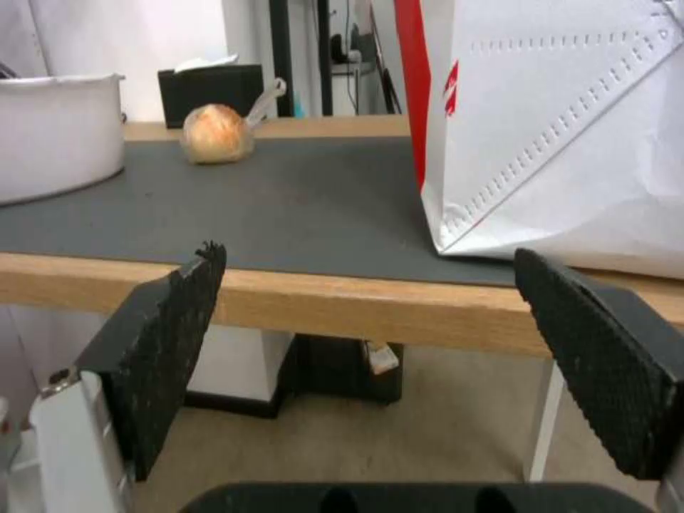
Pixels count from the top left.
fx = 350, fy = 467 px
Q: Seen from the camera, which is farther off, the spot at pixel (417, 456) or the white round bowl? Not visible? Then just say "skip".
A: spot at pixel (417, 456)
